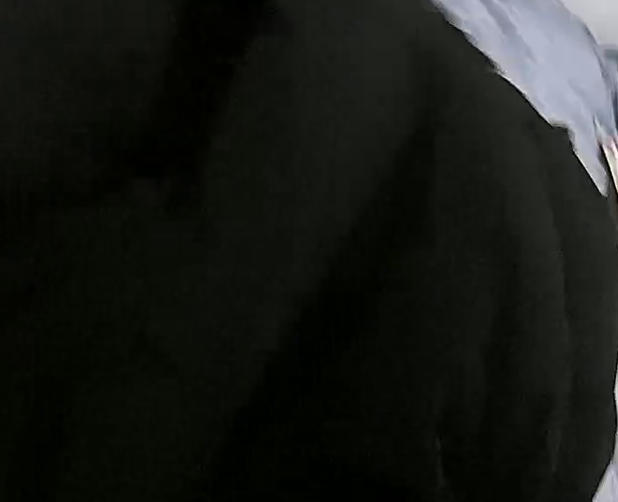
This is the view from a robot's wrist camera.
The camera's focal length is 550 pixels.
What's the straight distance from the spot at pixel (536, 26) over to the spot at pixel (571, 96)? (in cm) Spell it out.
Eleven centimetres.

What's the straight distance from the spot at pixel (504, 38) over to the spot at pixel (615, 42)? (in cm) Spell it out.
Fifty centimetres.

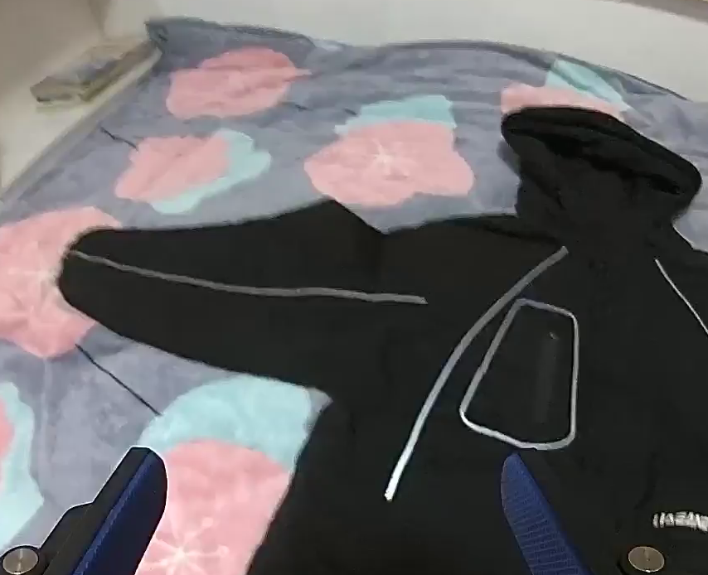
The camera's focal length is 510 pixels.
What's the straight distance from the spot at pixel (409, 108) over to the spot at pixel (96, 43)? (in cm) Spell it out.
Eighty-eight centimetres.

What's the straight distance from the spot at pixel (177, 452) over to the spot at pixel (446, 17)? (in cm) Spell it out.
Eighty-eight centimetres.

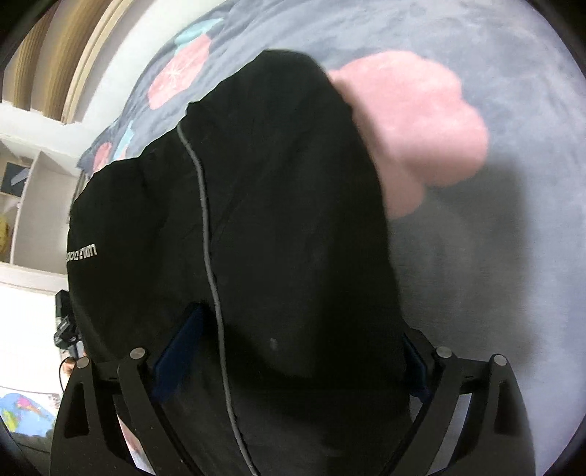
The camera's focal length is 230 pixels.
What's the straight distance from the spot at pixel (166, 344) over to the spot at pixel (149, 185)? (in cm) Spell it out.
Twelve centimetres.

What's the straight distance from the spot at pixel (156, 301) over to the spot at pixel (176, 238)? (in cm) Spell it out.
Four centimetres.

